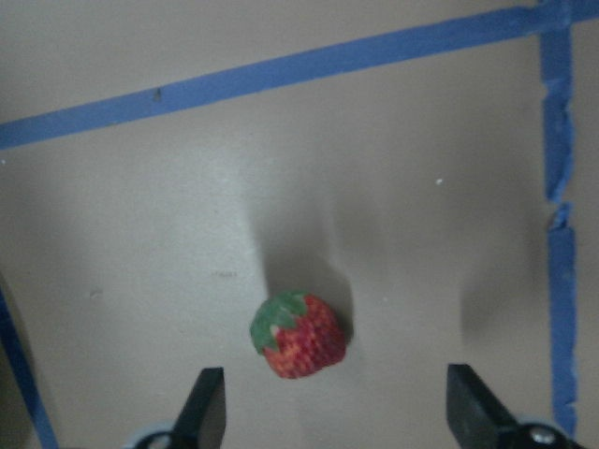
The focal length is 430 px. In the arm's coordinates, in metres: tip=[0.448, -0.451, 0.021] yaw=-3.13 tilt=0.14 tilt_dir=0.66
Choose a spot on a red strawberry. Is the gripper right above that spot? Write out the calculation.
Red strawberry: pixel (296, 332)
Spot straight below the gripper: (334, 368)
Error right in the image ≈ -0.014 m
Error up in the image ≈ 0.017 m
Image right, in the arm's axes = (cos(yaw), sin(yaw)) = (cos(-3.13), sin(-3.13)) = (-1.000, -0.012)
Image up, in the arm's axes = (-sin(yaw), cos(yaw)) = (0.012, -1.000)
Move = error right × image right + error up × image up = -0.014 × (-1.000, -0.012) + 0.017 × (0.012, -1.000) = (0.014, -0.017) m
Goal = tip + move = (0.448, -0.451) + (0.014, -0.017) = (0.462, -0.468) m
Distance to move = √(0.014² + (-0.017)²) = 0.022 m
Lined up (within 0.02 m)? 0.022 ≥ 0.02, so no
